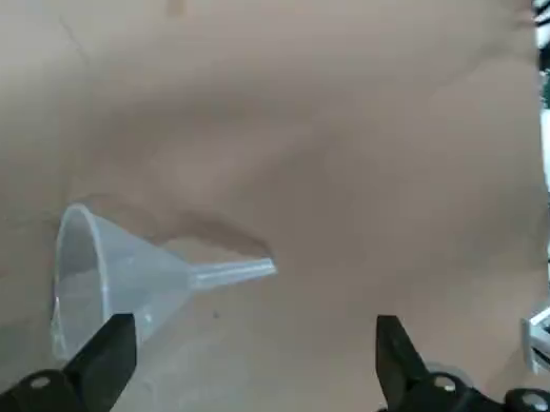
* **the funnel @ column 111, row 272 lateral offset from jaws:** 9 cm to the left
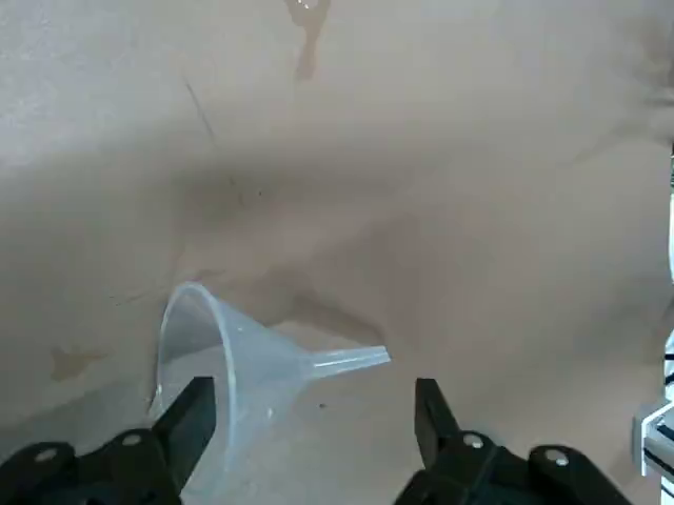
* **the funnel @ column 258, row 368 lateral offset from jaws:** 3 cm to the left
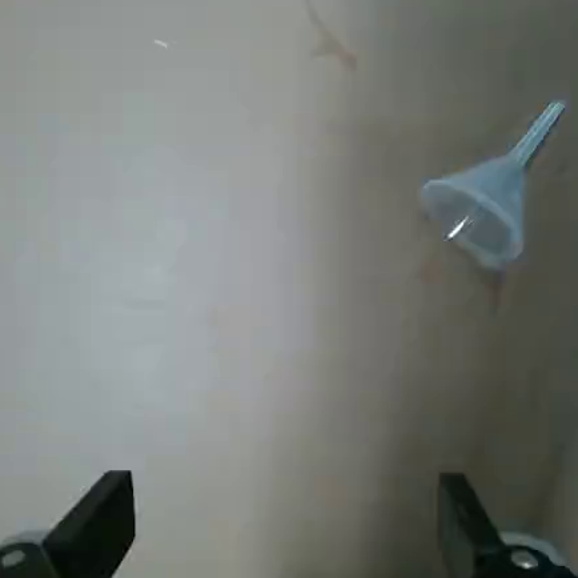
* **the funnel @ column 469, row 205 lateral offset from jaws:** 13 cm to the right
